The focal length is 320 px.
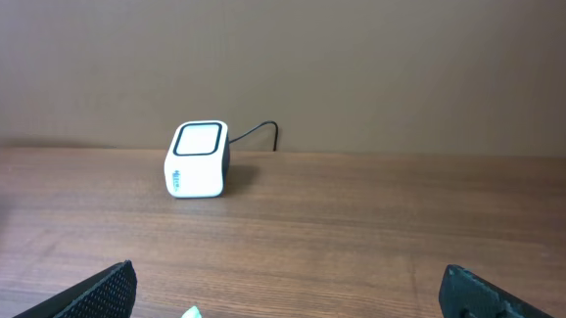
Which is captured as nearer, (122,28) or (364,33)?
(364,33)

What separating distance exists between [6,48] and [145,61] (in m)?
0.306

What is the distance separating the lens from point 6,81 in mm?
692

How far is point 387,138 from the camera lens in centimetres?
60.0

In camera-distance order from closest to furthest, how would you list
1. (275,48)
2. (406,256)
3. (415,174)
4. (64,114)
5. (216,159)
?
(406,256), (216,159), (415,174), (275,48), (64,114)

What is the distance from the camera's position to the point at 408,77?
54.5 centimetres

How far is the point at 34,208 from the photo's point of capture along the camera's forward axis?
495mm

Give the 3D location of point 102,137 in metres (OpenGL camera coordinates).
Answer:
(-0.402, 0.048, -0.711)

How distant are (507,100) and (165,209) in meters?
0.586

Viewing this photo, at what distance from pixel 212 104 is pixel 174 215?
0.259 m

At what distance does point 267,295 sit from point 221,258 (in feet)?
0.263

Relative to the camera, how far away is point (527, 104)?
529mm

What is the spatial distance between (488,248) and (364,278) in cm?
15.4

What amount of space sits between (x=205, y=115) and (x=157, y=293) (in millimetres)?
391

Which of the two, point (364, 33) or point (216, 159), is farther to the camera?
point (364, 33)

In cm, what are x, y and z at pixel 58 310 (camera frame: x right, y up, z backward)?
(-4.6, -3.1, -6.5)

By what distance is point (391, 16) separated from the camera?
508 mm

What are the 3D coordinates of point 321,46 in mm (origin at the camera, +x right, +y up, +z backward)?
(67, 194, -548)

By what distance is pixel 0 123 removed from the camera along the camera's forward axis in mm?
745

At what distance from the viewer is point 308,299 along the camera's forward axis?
0.308 m

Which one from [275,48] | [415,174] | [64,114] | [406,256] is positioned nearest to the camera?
[406,256]

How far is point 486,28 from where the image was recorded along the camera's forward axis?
0.492 meters

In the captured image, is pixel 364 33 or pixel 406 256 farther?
pixel 364 33
